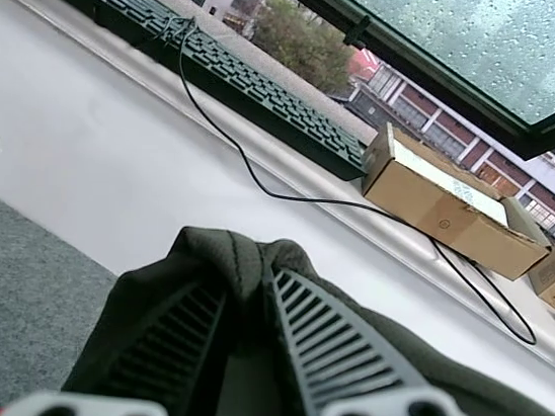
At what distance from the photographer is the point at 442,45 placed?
2.375 ft

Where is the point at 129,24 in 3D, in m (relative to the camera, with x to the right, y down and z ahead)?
(-0.164, -0.202, 0.501)

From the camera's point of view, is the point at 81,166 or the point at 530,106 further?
the point at 530,106

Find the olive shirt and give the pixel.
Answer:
(226, 247)

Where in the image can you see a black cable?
[250,166]

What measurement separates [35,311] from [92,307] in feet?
0.196

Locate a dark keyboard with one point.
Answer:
(202,55)

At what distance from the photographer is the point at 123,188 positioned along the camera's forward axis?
0.534 metres

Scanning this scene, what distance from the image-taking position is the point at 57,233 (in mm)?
559

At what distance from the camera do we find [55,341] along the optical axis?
460 millimetres

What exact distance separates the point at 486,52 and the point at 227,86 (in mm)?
445

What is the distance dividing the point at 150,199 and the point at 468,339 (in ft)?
1.293

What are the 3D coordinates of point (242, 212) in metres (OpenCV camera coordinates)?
(-0.040, 0.005, 0.528)

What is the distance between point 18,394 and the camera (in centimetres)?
40.3

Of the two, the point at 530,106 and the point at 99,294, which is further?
the point at 530,106

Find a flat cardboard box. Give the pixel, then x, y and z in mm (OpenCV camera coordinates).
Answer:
(444, 206), at (177, -1, 497)

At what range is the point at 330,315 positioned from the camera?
4.07 inches

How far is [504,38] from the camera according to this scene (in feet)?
2.309

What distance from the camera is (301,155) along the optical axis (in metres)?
0.523

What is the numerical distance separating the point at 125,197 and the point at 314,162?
22.5 centimetres
